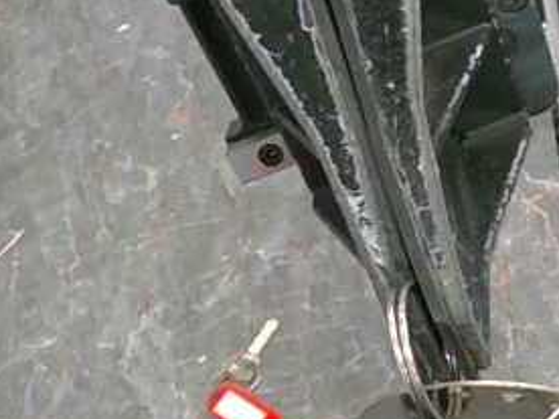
the point at [215, 387] depth: 51 cm
the point at [345, 136] depth: 14 cm
the point at [138, 405] depth: 52 cm
the point at [331, 35] depth: 15 cm
the point at [126, 63] depth: 73 cm
the point at [177, 365] depth: 53 cm
